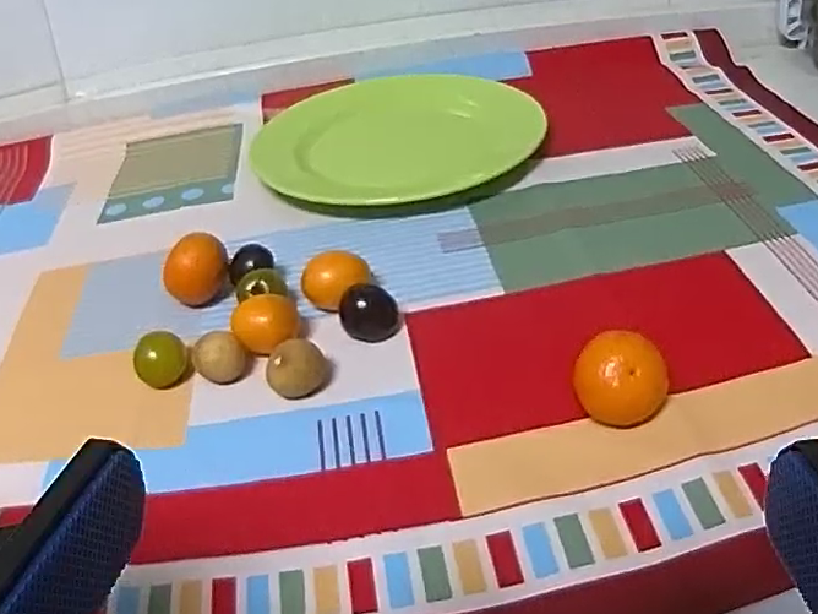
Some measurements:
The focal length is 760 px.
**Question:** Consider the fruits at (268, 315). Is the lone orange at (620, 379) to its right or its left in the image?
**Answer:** right

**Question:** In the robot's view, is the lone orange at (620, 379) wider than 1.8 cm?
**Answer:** yes

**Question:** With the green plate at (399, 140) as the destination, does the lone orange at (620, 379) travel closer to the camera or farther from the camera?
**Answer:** farther

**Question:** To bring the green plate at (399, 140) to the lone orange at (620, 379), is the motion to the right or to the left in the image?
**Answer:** right

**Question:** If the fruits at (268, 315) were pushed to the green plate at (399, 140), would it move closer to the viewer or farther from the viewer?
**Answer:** farther

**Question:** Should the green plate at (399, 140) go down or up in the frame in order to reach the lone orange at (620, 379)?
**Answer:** down

